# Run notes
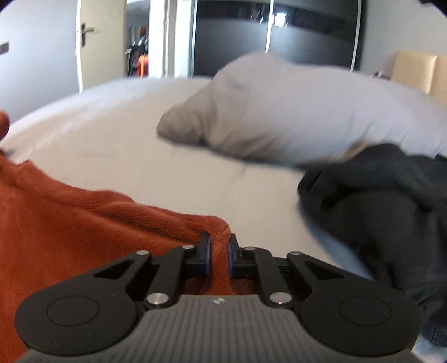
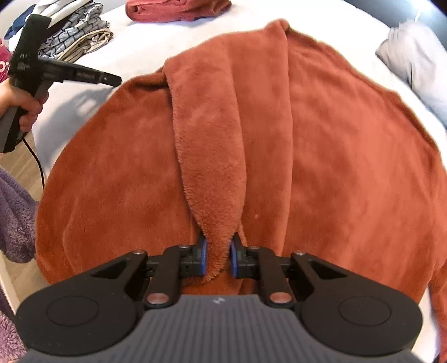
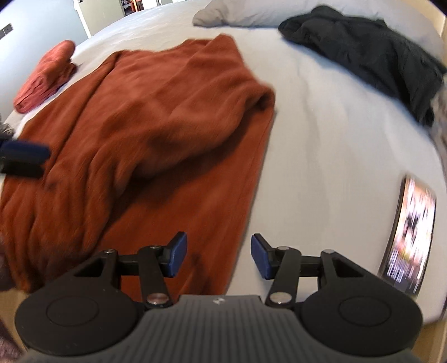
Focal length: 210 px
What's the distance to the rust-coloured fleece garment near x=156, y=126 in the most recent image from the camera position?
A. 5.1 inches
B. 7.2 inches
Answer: B
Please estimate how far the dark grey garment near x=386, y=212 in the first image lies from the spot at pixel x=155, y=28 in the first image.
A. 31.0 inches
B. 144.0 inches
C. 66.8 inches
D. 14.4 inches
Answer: B
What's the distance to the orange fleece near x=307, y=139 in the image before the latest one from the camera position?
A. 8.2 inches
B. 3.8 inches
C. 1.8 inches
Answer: A
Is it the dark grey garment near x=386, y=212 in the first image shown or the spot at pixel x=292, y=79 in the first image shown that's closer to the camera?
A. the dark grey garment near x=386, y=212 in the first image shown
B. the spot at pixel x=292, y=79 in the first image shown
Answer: A
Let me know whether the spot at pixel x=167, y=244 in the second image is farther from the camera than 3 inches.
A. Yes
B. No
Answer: A
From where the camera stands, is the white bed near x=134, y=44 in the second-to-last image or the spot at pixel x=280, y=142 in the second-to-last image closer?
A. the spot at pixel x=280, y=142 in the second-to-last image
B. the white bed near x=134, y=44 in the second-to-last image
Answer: A
